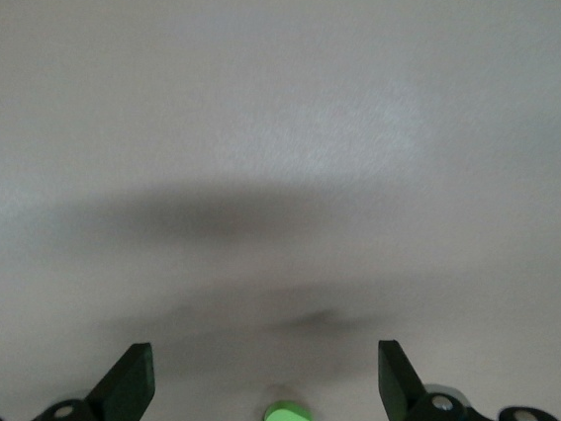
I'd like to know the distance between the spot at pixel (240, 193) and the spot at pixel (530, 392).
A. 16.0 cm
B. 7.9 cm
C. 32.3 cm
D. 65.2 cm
A
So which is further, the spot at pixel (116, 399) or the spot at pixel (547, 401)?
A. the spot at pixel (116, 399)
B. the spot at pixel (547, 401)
B
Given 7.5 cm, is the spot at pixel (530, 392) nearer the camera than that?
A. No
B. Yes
A
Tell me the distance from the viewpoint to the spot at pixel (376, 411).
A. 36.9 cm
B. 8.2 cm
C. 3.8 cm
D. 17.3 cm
D
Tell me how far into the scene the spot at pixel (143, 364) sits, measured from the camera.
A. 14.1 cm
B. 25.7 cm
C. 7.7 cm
A
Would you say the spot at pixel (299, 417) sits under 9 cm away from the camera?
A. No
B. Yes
A
